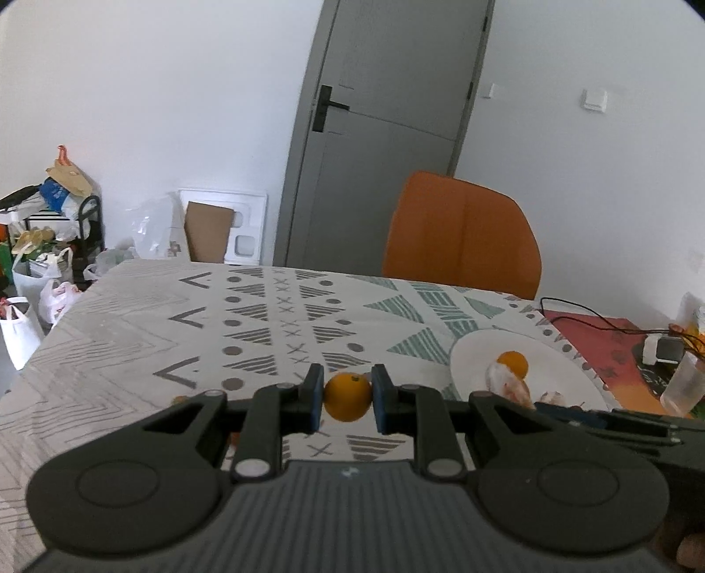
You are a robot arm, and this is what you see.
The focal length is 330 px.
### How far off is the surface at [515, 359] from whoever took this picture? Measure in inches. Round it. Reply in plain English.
The camera sees the surface at [515, 359] at a depth of 13 in.

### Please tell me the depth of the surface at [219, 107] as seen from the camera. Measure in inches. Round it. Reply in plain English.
The camera's distance to the surface at [219, 107] comes out to 51 in.

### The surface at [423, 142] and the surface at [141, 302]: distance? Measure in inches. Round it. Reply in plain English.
The actual distance between the surface at [423, 142] and the surface at [141, 302] is close to 64 in.

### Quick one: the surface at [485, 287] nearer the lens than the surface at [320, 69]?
Yes.

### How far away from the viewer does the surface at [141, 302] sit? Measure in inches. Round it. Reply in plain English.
From the look of it, the surface at [141, 302] is 13 in from the camera.

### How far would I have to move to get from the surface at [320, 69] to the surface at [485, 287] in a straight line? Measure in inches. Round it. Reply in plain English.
The actual distance between the surface at [320, 69] and the surface at [485, 287] is close to 49 in.

